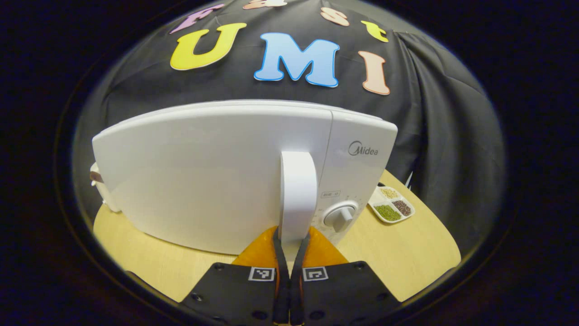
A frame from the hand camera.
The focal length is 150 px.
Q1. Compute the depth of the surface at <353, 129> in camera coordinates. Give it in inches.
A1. About 4.0 in

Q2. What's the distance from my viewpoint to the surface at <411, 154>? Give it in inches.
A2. About 26.3 in

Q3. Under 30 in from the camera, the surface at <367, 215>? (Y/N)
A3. Y

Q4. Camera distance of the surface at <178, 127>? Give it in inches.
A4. About 3.2 in

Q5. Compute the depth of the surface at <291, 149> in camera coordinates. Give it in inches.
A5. About 4.1 in

